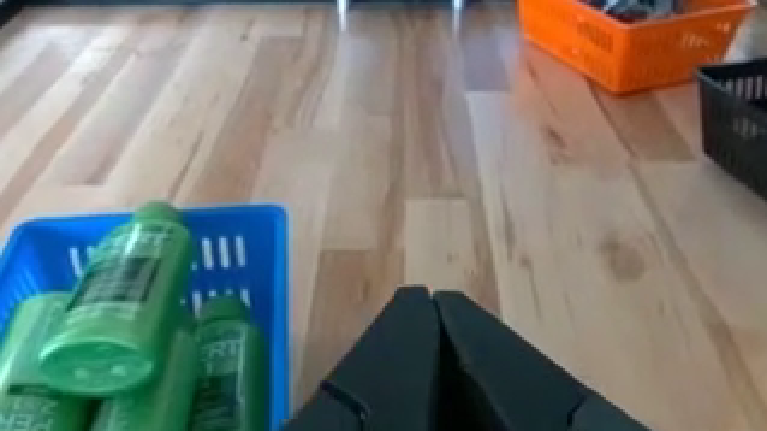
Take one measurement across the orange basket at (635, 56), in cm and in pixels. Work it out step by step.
True size ≈ 15.8 cm
Edge pixels: (519, 18), (729, 43)
Apparent size = √((729 − 519)² + (43 − 18)²) = 211 px
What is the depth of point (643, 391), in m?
0.315
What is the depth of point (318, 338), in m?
0.348
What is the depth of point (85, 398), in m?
0.264
